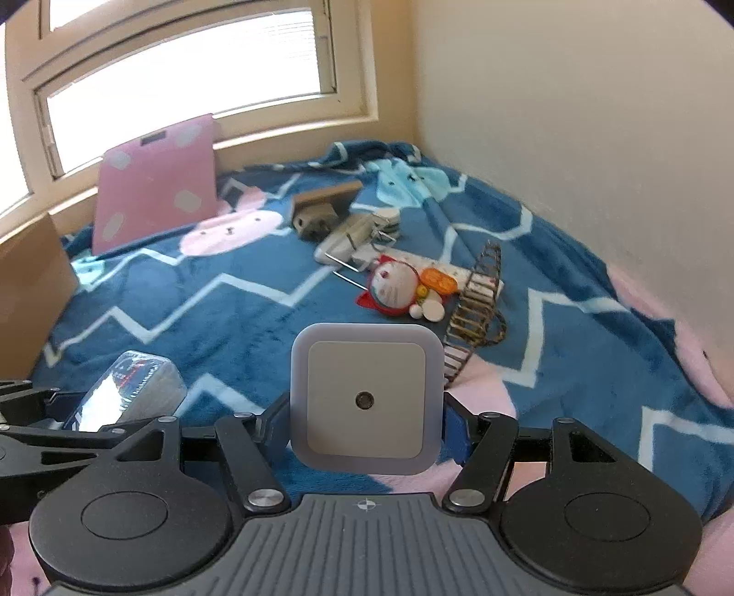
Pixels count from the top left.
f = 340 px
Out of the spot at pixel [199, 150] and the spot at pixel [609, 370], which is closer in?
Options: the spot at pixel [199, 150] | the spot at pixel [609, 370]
the spot at pixel [609, 370]
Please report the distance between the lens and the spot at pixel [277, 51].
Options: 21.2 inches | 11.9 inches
21.2 inches
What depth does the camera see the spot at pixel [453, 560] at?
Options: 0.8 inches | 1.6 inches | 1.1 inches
1.6 inches
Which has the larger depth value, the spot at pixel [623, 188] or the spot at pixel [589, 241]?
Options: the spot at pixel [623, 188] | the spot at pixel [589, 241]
the spot at pixel [589, 241]
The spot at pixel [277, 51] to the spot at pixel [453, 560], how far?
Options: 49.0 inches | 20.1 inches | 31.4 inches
31.4 inches
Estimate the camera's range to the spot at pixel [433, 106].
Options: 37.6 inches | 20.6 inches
20.6 inches
